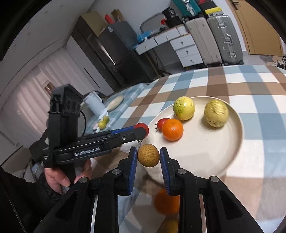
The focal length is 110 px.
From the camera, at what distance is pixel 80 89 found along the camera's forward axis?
2.744 metres

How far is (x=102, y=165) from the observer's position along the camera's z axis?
0.282m

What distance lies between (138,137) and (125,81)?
250.6cm

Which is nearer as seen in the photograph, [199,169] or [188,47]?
[199,169]

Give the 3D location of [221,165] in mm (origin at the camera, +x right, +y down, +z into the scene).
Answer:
(104, 59, 121)

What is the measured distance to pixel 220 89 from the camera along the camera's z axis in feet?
0.796

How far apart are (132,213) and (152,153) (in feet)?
0.427

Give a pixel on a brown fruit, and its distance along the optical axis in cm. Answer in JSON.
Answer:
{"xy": [148, 157], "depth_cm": 11.5}

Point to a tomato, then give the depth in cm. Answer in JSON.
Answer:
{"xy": [143, 124], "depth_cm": 19.1}

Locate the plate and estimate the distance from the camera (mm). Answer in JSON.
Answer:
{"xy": [206, 152], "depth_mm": 158}

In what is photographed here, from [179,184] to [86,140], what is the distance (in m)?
0.122

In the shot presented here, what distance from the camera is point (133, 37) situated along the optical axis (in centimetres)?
161.2

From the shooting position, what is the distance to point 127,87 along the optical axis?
97.36 inches

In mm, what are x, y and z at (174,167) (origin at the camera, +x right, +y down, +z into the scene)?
(22, 37, 85)

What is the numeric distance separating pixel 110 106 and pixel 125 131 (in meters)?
0.808

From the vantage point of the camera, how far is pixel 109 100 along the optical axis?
3.950 feet

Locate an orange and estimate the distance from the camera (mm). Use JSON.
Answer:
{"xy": [172, 129], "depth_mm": 193}

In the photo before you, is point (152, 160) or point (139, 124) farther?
point (139, 124)

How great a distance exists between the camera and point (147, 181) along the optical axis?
0.182m

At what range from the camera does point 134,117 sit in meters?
0.377
